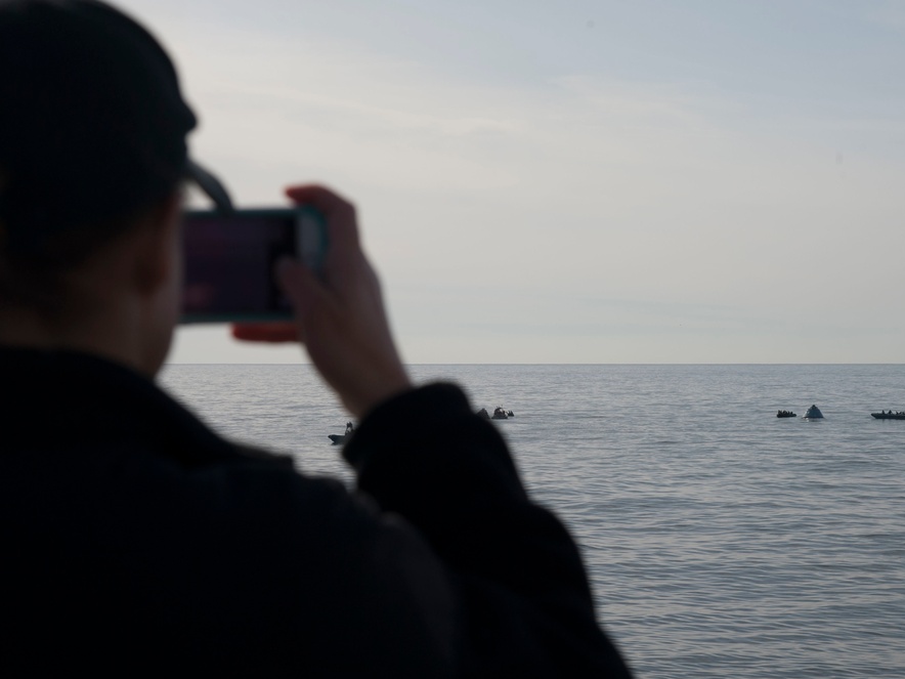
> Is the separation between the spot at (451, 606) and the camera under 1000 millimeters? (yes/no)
yes
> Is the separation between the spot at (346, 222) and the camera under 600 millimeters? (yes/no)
no
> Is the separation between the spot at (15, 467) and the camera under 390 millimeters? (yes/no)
no
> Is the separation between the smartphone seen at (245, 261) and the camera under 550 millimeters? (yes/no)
no
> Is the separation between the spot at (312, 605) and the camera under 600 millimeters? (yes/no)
no
